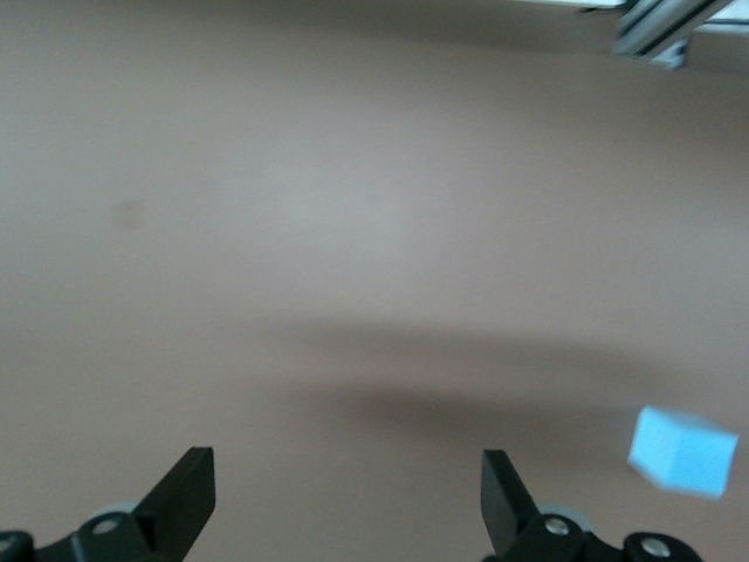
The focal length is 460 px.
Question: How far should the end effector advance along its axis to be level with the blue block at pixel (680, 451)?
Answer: 28.3 cm

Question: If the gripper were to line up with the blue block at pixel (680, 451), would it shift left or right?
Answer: right

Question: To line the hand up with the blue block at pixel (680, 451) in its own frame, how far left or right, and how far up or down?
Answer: 31.7 cm to the right and 13.1 cm down

